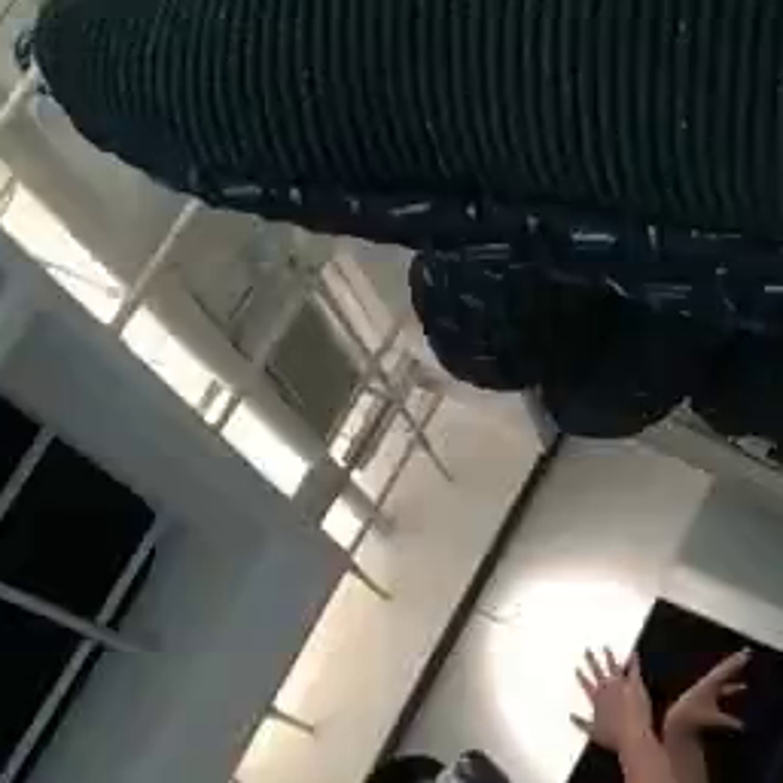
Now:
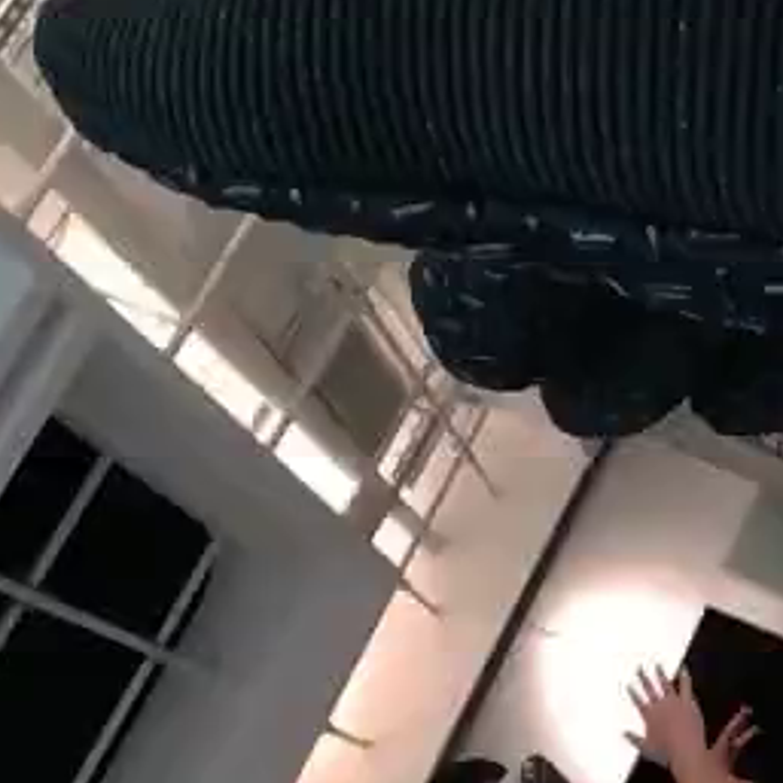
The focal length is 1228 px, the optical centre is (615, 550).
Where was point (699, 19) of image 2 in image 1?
moved
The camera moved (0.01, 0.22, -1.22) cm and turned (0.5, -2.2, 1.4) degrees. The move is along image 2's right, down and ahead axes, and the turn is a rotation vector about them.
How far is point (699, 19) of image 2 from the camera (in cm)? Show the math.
Same point in image 1: it moved, so can't triangulate
Depth by eye ≈ 6.9 cm
